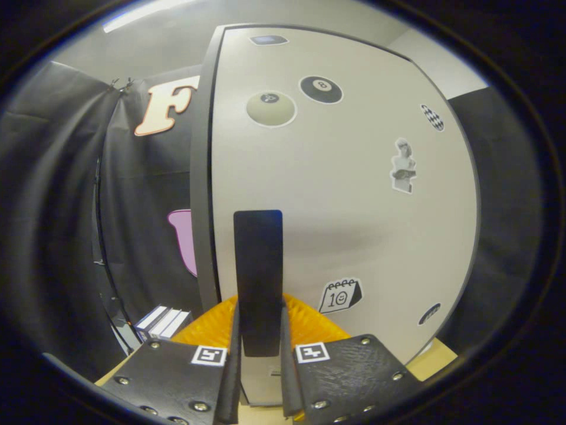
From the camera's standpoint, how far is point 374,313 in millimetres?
169

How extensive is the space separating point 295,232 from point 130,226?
26.87 inches

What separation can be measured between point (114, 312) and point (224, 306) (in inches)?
35.94

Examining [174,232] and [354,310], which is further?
[174,232]

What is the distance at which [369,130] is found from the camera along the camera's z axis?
6.18 inches

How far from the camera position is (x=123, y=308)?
522mm

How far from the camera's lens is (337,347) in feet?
0.206

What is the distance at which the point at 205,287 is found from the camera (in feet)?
0.432

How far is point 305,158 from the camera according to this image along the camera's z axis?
0.151m

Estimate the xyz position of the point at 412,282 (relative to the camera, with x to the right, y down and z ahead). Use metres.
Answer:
(0.153, 0.089, 0.173)

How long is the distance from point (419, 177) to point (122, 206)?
825mm

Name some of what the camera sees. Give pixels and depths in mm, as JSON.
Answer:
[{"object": "handle", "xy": [259, 277], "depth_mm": 120}]

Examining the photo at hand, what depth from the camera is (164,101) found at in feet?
1.731

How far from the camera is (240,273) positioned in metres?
0.118

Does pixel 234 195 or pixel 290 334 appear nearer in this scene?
pixel 290 334

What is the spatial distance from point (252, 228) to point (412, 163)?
0.176m

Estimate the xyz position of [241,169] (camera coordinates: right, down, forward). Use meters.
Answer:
(-0.032, -0.038, 0.144)

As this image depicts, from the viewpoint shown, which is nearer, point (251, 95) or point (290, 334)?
point (290, 334)
